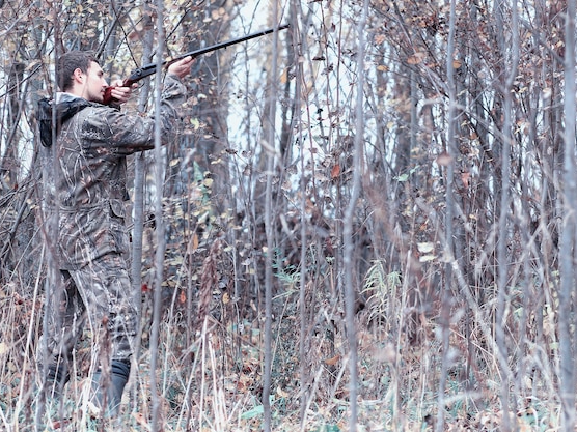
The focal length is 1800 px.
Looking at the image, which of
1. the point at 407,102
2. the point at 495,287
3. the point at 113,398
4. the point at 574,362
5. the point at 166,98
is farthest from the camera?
the point at 407,102

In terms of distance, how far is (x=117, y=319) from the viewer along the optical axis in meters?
8.04

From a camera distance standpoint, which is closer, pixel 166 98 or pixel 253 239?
pixel 166 98

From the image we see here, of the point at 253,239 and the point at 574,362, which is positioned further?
the point at 253,239

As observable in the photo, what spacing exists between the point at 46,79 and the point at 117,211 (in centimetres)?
153

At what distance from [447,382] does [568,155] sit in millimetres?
5572

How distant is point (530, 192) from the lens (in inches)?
395

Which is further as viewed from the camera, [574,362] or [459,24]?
[459,24]

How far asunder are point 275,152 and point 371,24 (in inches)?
246

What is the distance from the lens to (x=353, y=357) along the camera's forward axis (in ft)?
16.4

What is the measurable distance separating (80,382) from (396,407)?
2138 mm

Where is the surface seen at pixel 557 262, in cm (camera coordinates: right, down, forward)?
(161, 28, 1077)

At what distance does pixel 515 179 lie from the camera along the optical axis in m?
10.2

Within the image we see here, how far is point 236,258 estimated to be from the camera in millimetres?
11873

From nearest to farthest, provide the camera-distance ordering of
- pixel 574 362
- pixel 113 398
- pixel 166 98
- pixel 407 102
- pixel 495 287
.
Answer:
pixel 574 362, pixel 113 398, pixel 166 98, pixel 495 287, pixel 407 102

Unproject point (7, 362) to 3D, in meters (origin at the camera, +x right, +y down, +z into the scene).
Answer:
(-1.57, 0.82, 10.04)

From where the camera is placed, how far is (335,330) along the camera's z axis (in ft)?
33.3

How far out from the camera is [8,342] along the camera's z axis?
8397mm

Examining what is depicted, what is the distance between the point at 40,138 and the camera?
336 inches

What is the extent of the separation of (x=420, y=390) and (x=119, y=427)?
136 centimetres

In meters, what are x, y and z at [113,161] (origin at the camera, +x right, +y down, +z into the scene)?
(-0.83, -0.26, 8.55)

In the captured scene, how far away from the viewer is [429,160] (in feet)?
34.1

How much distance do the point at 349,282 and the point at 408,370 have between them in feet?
12.5
